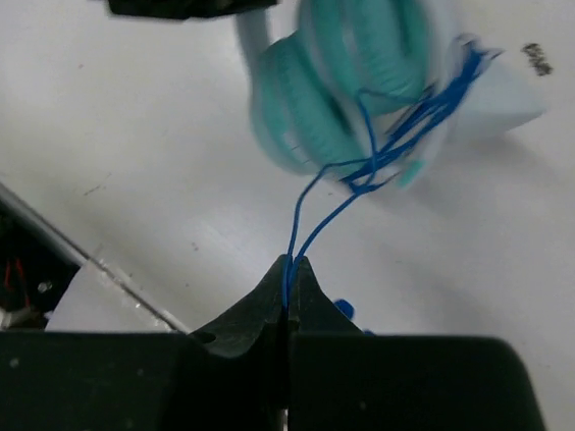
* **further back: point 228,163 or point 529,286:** point 228,163
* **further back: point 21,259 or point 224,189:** point 21,259
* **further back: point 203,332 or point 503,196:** point 503,196
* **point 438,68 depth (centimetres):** 18.6
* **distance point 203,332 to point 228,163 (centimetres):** 31.1
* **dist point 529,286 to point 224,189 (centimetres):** 28.0
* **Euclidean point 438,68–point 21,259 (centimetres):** 46.0
